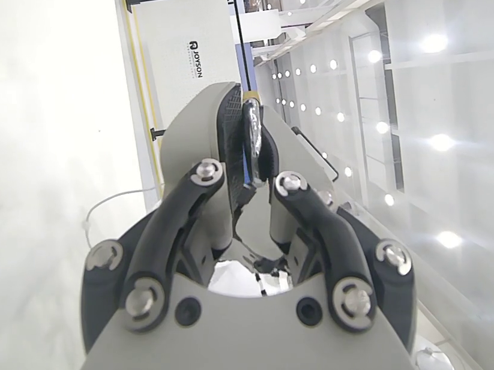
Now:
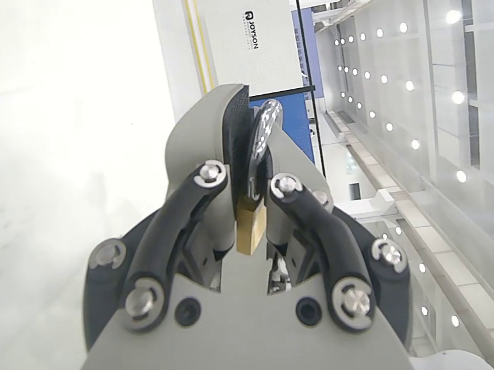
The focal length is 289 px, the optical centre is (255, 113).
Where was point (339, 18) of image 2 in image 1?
[276, 53]
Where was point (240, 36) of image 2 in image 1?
[185, 65]
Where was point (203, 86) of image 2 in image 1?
[144, 113]
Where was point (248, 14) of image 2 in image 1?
[193, 44]
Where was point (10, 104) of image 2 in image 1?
[2, 88]
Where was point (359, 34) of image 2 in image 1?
[294, 69]
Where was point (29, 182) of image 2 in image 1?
[13, 168]
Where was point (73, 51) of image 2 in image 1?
[54, 50]
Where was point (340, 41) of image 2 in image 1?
[277, 75]
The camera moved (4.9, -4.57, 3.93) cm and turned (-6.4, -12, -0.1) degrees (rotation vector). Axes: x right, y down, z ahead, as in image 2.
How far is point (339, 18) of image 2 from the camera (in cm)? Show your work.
In image 1: (276, 53)
Lens distortion: small
Without the rotation = (276, 53) rotated by (6.4, 12, 0.1) degrees = (341, 15)
Shift in y = 15 - 18 = -3 px, too small to triangulate
Depth ~ 724.2 cm
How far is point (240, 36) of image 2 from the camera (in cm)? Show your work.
In image 1: (185, 65)
Lens distortion: small
Without the rotation = (185, 65) rotated by (6.4, 12, 0.1) degrees = (246, 33)
Shift in x = 246 - 240 = 6 px, too small to triangulate
Depth ~ 302.2 cm
